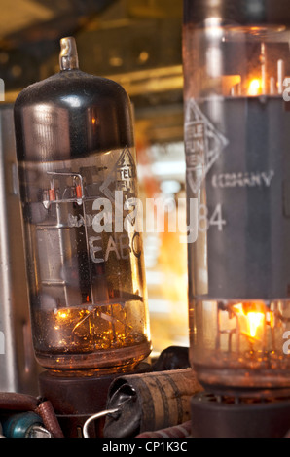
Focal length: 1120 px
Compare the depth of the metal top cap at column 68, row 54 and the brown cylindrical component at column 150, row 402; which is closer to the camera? The brown cylindrical component is closest.
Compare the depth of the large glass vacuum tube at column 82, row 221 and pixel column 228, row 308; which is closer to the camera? Pixel column 228, row 308 is closest.
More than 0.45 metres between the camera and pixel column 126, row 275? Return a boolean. false
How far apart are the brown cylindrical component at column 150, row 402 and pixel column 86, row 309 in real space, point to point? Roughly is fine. approx 0.03 metres
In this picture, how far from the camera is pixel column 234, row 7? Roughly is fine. That's 0.17 metres.
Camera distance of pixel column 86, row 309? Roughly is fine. Close to 0.21 metres.
